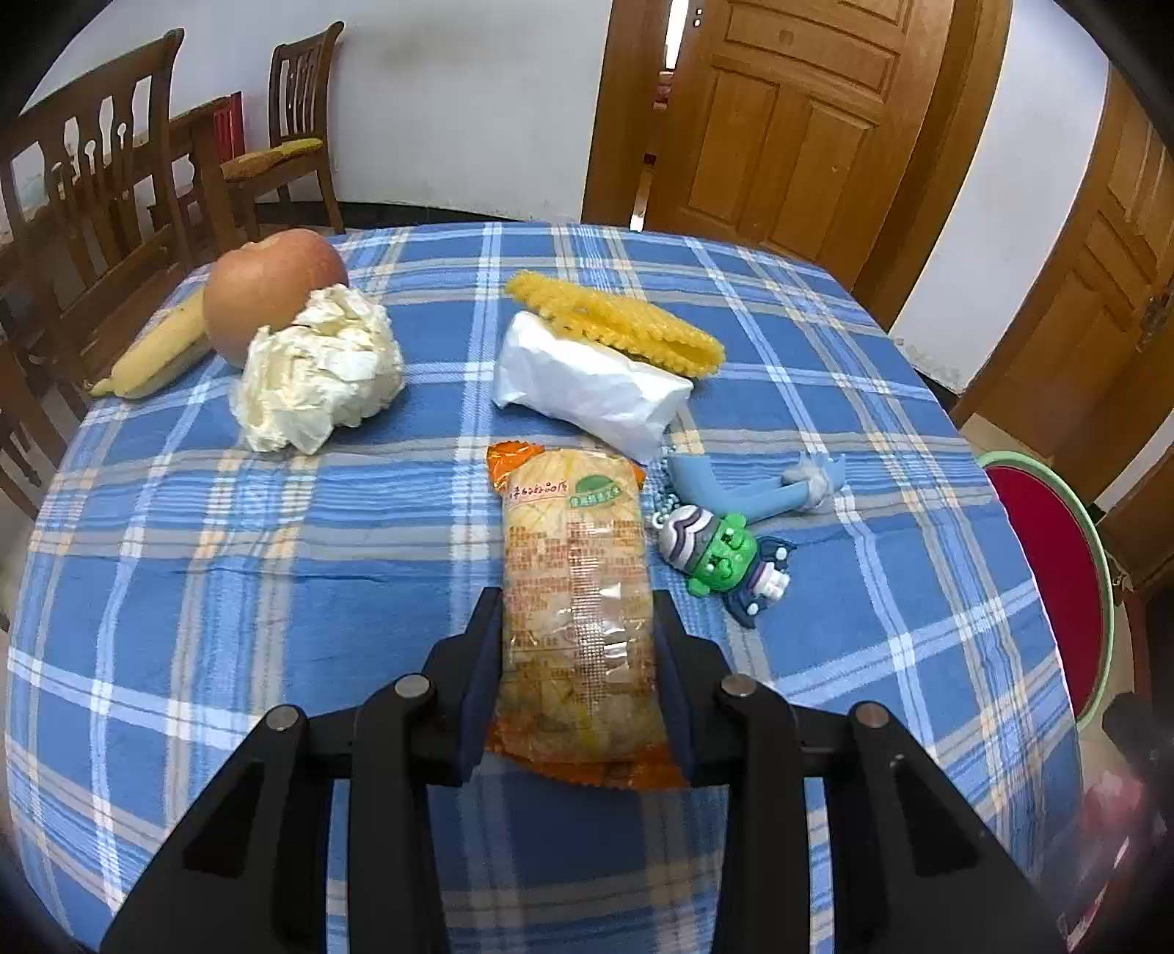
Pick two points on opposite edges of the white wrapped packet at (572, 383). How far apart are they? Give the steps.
Real size ≈ 6.8 cm
Edge pixels: (498, 352), (668, 425)
Size in the image = √((668 - 498)² + (425 - 352)²) = 185 px
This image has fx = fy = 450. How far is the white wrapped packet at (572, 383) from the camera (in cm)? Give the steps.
Distance from the camera = focal length × real size / size in the image = 450 × 6.8 / 185 = 16.5 cm
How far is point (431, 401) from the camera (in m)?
0.176
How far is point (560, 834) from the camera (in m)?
0.093
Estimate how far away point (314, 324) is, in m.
0.134
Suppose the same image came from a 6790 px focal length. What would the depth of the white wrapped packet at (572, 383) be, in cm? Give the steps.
Distance from the camera = focal length × real size / size in the image = 6790 × 6.8 / 185 = 249.6 cm
